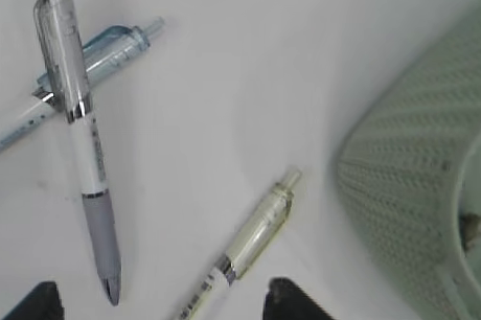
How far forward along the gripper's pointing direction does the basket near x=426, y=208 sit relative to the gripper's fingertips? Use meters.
0.055 m
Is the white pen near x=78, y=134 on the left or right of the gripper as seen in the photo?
left
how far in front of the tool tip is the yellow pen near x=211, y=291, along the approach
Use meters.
0.099 m
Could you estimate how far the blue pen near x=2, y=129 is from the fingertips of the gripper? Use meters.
0.124 m
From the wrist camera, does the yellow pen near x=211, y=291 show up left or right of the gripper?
right
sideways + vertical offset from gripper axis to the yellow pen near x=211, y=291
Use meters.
0.025 m right, then 0.072 m down
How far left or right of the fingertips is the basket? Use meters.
0.091 m right
